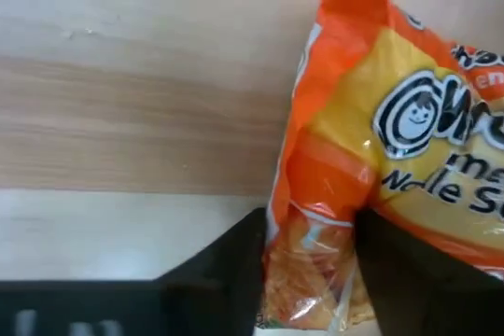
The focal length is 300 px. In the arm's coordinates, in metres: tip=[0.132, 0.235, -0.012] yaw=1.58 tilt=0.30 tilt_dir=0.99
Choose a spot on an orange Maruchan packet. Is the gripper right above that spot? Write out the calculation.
Orange Maruchan packet: pixel (447, 140)
Where the gripper would land: (313, 220)
Gap right in the picture ~ 0.039 m
Gap up in the picture ~ 0.031 m
Picture right, in the arm's axes = (cos(yaw), sin(yaw)) = (cos(1.58), sin(1.58)) = (-0.009, 1.000)
Picture up, in the arm's axes = (-sin(yaw), cos(yaw)) = (-1.000, -0.009)
Move = gap right * picture right + gap up * picture up = 0.039 * (-0.009, 1.000) + 0.031 * (-1.000, -0.009) = (-0.031, 0.039) m
Target = tip + move = (0.132, 0.235) + (-0.031, 0.039) = (0.101, 0.274) m
Distance to move = sqrt((-0.031)**2 + 0.039**2) = 0.050 m
Lined up (within 0.02 m)? 0.050 >= 0.02, so no
